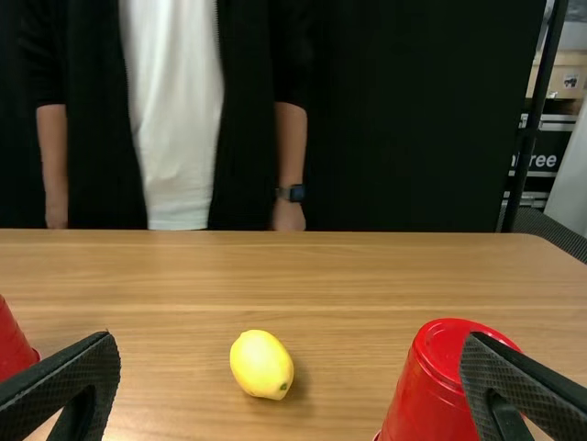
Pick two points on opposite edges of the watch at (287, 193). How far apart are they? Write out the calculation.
True size ~ 5.5 cm
Edges: (276, 193), (304, 193)
Size in the image = 304 - 276 = 28 px
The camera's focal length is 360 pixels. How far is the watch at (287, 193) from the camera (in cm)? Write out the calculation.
Distance = focal length * true size / size in the image = 360 * 5.5 / 28 = 70.7 cm
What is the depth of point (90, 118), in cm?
59.9
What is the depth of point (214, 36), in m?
0.568
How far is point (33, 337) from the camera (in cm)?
37.8
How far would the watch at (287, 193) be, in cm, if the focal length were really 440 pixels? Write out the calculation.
Distance = focal length * true size / size in the image = 440 * 5.5 / 28 = 86.4 cm
